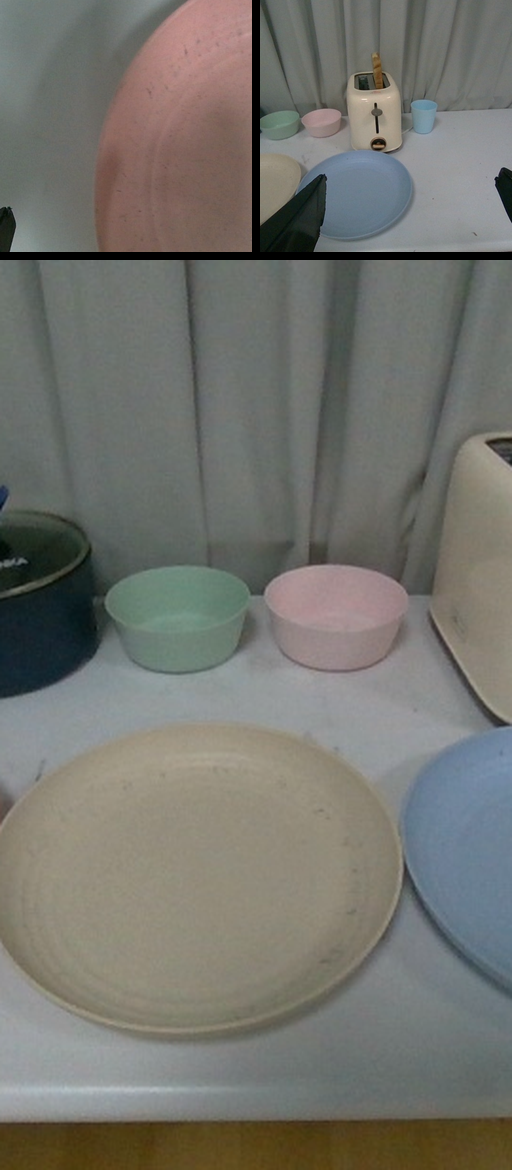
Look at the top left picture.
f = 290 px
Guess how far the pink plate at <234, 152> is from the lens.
About 6.3 inches
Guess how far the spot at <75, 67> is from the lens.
About 6.2 inches
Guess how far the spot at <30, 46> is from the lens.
About 6.1 inches
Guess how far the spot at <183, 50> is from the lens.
About 5.8 inches
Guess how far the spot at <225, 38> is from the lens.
About 6.2 inches
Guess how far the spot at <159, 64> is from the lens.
About 5.5 inches
